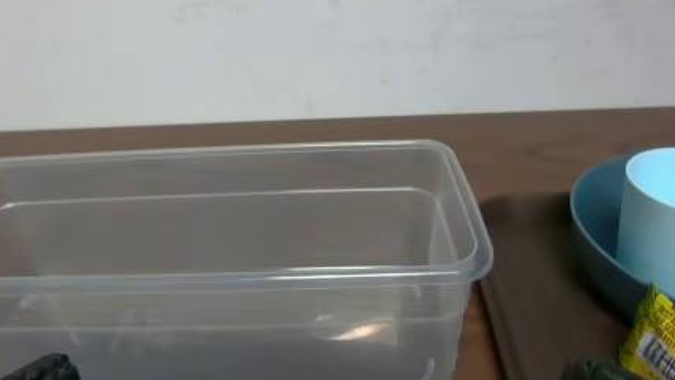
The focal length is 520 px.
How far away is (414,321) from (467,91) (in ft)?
1.325

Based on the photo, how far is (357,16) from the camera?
1.806ft

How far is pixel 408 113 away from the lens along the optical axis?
1.986ft

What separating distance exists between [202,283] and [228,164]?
126mm

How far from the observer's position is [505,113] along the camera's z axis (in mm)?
600

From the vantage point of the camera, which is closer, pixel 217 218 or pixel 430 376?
pixel 430 376

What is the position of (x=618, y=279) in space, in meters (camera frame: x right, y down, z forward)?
(0.158, 0.050, 0.295)

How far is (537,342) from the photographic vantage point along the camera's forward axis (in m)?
0.307

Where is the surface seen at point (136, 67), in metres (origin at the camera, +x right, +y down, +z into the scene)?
(-0.229, -0.139, 0.579)

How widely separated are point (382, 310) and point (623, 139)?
0.415 meters

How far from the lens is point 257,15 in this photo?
0.550 m

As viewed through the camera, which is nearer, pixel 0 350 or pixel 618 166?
pixel 0 350

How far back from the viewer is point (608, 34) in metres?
0.554

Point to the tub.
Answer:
(164, 271)

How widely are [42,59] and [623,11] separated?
0.630 metres

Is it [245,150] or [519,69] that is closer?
[245,150]

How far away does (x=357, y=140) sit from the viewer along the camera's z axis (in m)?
0.560

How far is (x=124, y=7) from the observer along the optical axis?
1.787 feet
